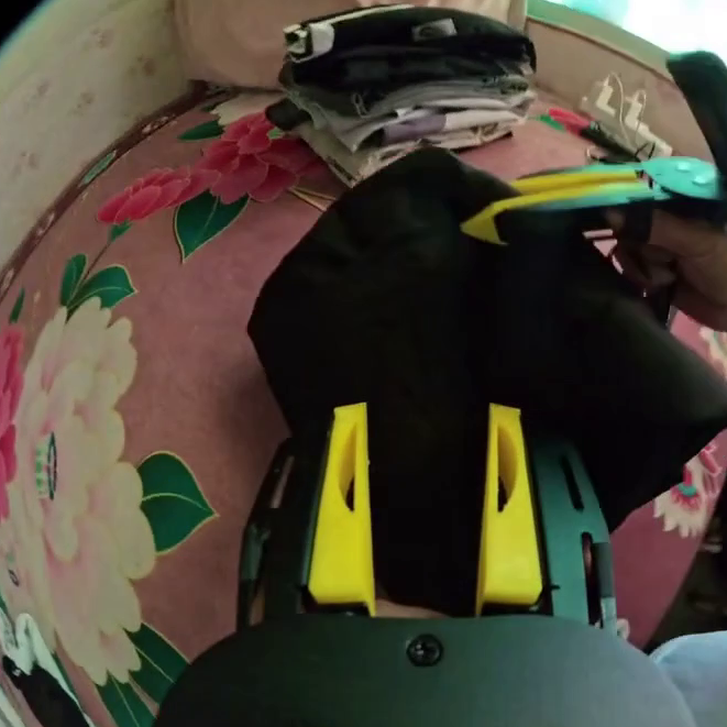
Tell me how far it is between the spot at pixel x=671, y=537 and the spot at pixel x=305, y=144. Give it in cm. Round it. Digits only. 86
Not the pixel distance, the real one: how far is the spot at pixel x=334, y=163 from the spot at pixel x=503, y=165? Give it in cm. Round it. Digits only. 29
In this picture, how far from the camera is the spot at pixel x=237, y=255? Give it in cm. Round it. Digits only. 43
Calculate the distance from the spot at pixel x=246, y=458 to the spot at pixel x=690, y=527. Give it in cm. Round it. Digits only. 52
